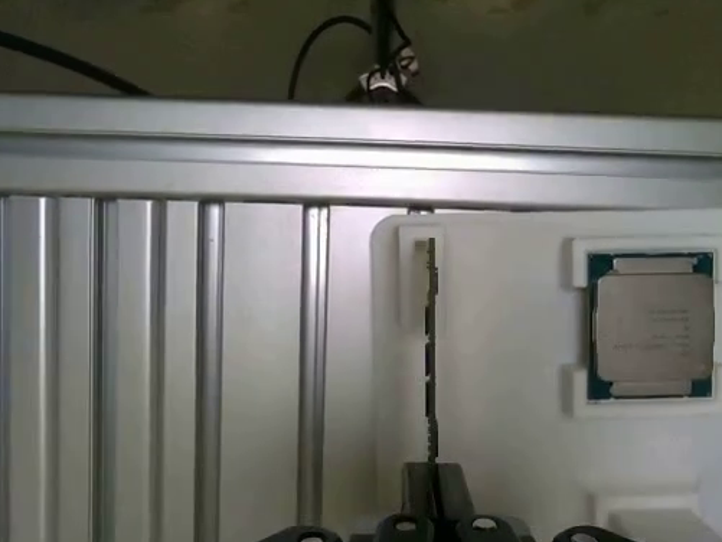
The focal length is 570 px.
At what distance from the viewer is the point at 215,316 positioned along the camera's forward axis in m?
0.220

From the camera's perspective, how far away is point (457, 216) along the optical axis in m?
0.210

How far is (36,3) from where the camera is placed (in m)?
1.089

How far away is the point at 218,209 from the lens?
0.219 m

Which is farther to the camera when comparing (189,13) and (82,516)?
(189,13)

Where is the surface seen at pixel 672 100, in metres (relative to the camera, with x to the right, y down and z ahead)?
(0.598, -0.329, 1.051)

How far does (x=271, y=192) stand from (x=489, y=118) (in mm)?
87

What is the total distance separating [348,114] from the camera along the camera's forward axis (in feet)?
0.707

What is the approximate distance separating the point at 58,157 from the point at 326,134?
102 millimetres

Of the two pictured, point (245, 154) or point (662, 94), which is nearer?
point (245, 154)

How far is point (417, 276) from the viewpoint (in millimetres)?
194

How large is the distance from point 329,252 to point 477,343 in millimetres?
65

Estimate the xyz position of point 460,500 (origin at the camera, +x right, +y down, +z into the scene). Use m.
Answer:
(0.022, 0.050, 0.123)

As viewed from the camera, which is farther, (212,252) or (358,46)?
(358,46)

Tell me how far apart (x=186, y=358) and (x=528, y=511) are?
0.142 metres

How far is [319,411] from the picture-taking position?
0.220 m

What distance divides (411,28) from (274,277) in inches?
38.44

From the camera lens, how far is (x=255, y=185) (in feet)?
0.711

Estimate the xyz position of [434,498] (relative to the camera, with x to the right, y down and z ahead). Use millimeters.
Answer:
(17, 51, 128)

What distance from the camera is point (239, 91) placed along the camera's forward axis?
107.4 centimetres

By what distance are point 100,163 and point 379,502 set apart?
16.7cm
